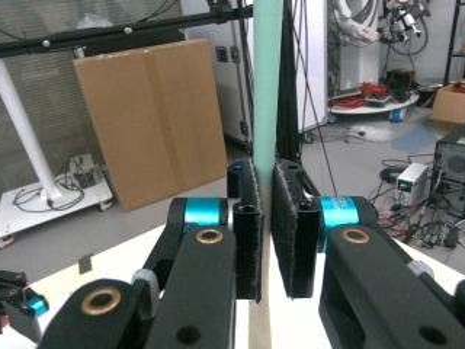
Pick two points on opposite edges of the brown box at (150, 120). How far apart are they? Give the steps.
True span ≈ 73.6 cm
Opposite edges: (98, 136), (216, 102)
Apparent span = sqrt((216 - 98)^2 + (136 - 102)^2) = 123 px
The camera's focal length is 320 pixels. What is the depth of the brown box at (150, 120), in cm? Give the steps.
Distance = focal length * true span / apparent span = 320 * 73.6 / 123 = 191.5 cm
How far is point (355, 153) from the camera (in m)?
2.301
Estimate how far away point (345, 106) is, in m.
2.794
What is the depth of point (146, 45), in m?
1.908
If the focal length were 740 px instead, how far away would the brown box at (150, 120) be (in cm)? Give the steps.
Distance = focal length * true span / apparent span = 740 * 73.6 / 123 = 442.8 cm
